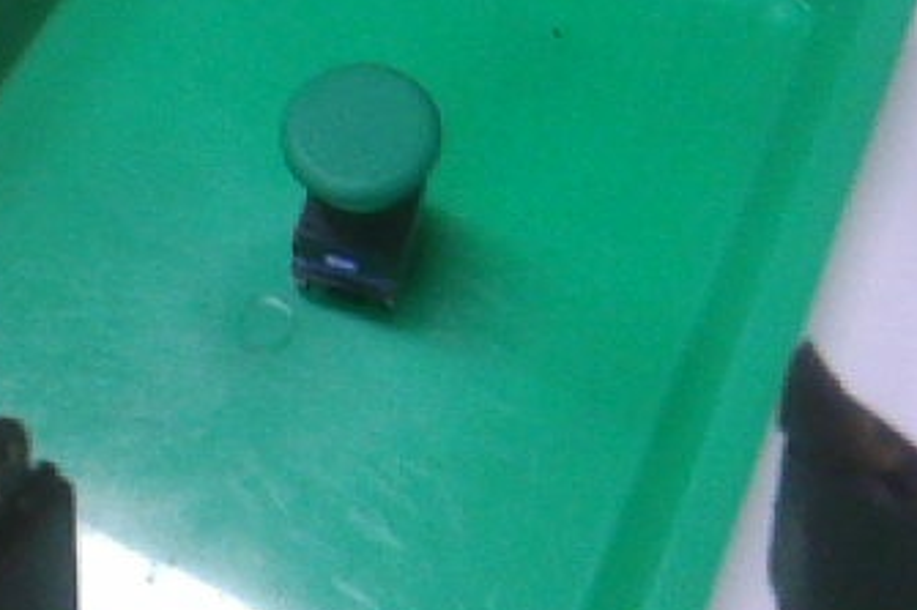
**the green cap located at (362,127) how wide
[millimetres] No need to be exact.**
About 36 millimetres

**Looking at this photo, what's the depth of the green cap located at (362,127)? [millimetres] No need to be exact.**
About 311 millimetres

